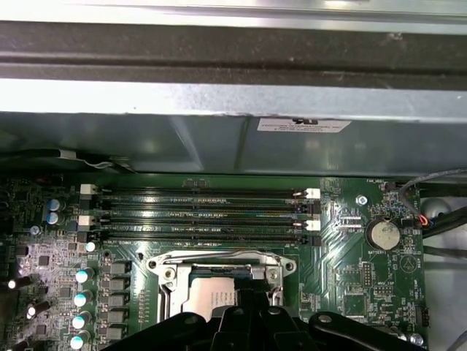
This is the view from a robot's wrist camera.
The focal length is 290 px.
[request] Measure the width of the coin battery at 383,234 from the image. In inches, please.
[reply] 0.9in.
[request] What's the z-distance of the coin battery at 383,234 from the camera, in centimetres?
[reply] 19.8cm.
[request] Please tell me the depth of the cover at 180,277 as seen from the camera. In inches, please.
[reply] 7.5in.
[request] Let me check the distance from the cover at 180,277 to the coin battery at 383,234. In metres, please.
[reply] 0.141m.
